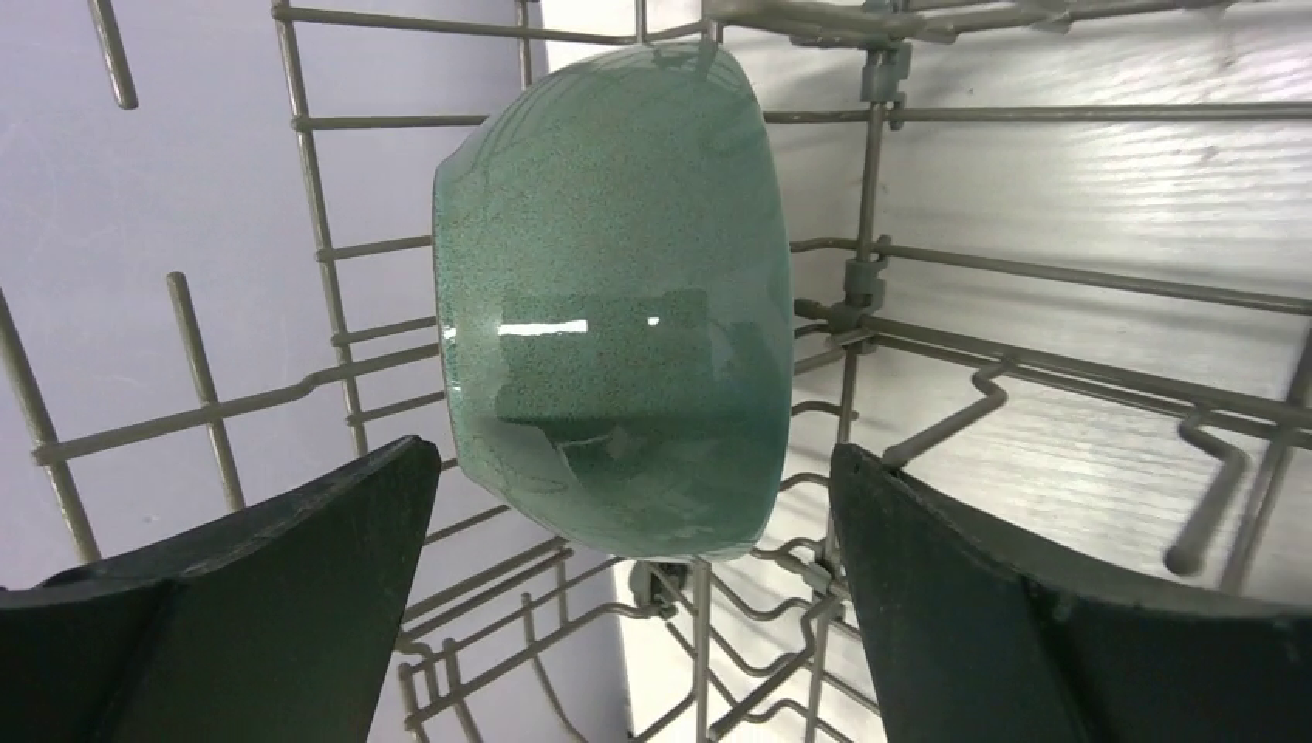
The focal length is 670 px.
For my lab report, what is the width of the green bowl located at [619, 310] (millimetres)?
73 millimetres
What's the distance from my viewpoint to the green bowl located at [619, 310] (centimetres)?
12.9 centimetres
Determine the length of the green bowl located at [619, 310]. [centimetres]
11.2 centimetres
